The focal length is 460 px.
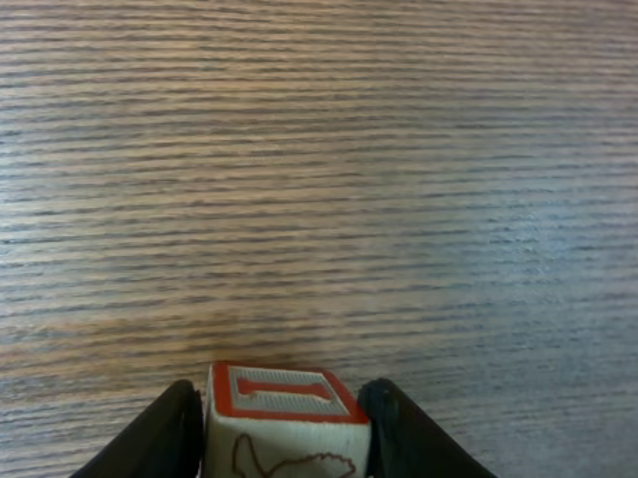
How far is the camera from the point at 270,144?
108mm

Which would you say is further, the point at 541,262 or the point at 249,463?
the point at 541,262

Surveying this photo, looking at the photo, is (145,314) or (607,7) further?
(607,7)

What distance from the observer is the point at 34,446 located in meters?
0.099

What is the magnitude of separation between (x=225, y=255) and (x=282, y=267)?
1.4 centimetres

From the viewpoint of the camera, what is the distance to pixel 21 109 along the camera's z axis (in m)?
0.095

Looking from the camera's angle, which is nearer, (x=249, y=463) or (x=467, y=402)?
(x=249, y=463)

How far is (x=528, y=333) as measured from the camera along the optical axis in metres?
0.126

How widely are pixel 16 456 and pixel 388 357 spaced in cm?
9.0

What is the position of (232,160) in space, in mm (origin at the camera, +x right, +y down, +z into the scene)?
(-20, -18, 106)

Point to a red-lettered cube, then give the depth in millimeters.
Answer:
[286, 437], 77 millimeters

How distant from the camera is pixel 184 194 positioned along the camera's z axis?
0.340 feet

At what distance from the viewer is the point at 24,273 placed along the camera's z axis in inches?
3.80

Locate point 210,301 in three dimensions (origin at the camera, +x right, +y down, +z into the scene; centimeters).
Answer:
(-2.6, 1.5, 10.6)

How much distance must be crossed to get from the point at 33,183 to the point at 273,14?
0.066 metres

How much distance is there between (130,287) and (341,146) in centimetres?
6.0

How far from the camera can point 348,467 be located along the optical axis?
3.13 inches

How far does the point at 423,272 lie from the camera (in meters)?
0.118
